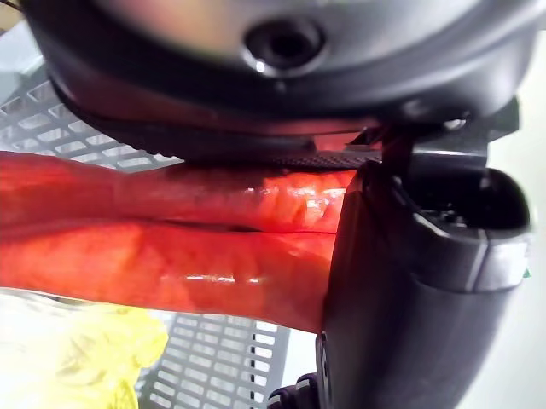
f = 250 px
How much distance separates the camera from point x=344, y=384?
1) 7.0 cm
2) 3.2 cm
1) 7.0 cm
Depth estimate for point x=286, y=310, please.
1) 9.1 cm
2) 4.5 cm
1) 9.1 cm
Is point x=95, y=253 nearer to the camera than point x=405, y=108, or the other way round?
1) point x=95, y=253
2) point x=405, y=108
2) point x=405, y=108
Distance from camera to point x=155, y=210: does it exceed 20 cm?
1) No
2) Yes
1) No
